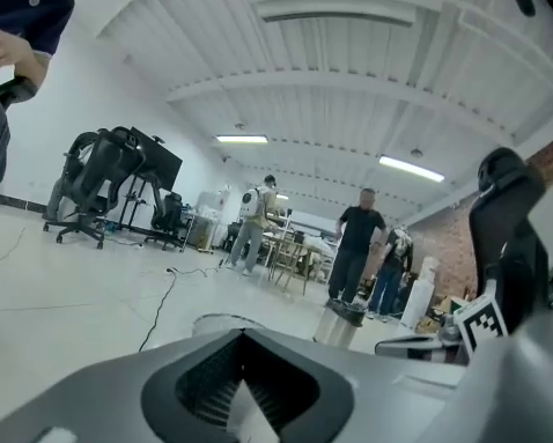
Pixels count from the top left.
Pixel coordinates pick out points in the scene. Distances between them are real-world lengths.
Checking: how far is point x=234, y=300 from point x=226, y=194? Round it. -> about 3.9m
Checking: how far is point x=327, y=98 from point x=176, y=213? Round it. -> about 3.5m
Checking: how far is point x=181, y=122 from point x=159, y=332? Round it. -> about 4.3m
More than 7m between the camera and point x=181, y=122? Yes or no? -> no
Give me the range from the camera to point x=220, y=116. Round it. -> about 3.4m
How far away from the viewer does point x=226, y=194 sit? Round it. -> about 4.8m
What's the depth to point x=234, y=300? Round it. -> about 1.3m
